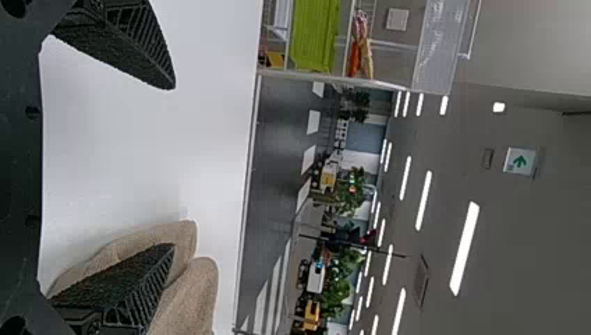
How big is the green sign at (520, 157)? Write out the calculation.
Real span: about 22.8 cm
Edge pixels: (517, 173), (522, 148)
Span in pixels = sqrt((522 - 517)^2 + (173 - 148)^2) = 25 px
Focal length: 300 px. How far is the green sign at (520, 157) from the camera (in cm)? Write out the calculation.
Depth = focal length * real span / span in pixels = 300 * 22.8 / 25 = 273.6 cm
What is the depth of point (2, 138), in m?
0.090
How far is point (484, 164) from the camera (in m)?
3.803
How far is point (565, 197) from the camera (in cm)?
236.5
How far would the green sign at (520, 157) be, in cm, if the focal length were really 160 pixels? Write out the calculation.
Depth = focal length * real span / span in pixels = 160 * 22.8 / 25 = 145.9 cm
